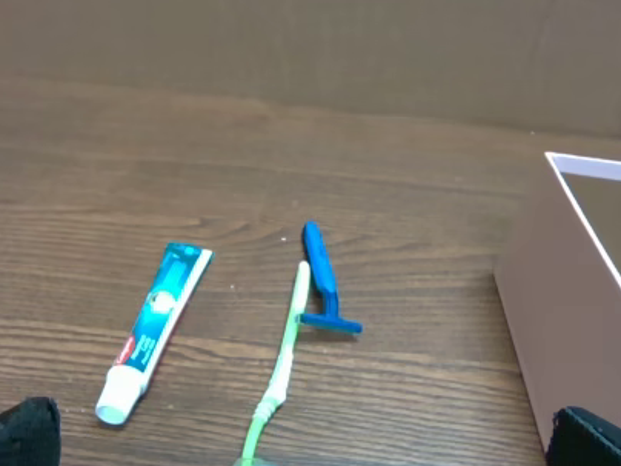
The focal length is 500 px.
Give me the side offset to the blue plastic razor, measured from the fingertips. (Unit: mm) No need to be exact.
Answer: right by 10 millimeters
If I wanted my jaws lined up with the toothpaste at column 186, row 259, how far would I slide sideways? (Unit: mm) No need to be exact.
Answer: left by 85 millimeters
Along the line the hand is pointing, how far ahead of the fingertips does the blue plastic razor lie? (Unit: mm) No need to be exact.
Answer: 191 millimeters
What is the remaining forward travel for the fingers to reach the toothpaste? (Unit: mm) No need to be exact.
Answer: 235 millimeters
